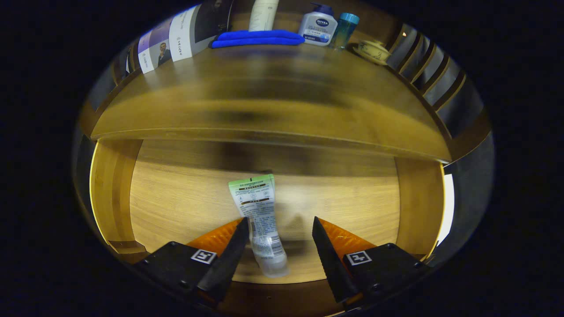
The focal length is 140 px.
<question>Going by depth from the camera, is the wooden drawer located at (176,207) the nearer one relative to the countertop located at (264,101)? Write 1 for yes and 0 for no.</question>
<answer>0</answer>
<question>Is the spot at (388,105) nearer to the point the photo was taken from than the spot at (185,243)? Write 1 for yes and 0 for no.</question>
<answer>1</answer>
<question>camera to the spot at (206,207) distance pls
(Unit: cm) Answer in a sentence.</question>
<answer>From the viewpoint of this photo, the spot at (206,207) is 15.9 cm away.</answer>
